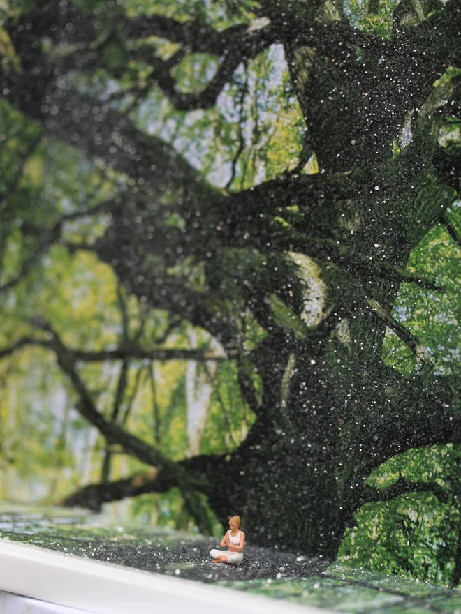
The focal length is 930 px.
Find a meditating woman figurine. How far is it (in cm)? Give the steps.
Location: (231, 544)
Edges: (224, 562), (239, 516)
Apparent span = sqrt((239 - 224)**2 + (562 - 516)**2) = 48 px
Physical span ~ 1.1 cm
Depth = focal length * physical span / apparent span = 930 * 1.1 / 48 = 21.3 cm
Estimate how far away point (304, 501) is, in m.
0.230
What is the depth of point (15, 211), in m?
0.283
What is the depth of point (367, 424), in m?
0.222
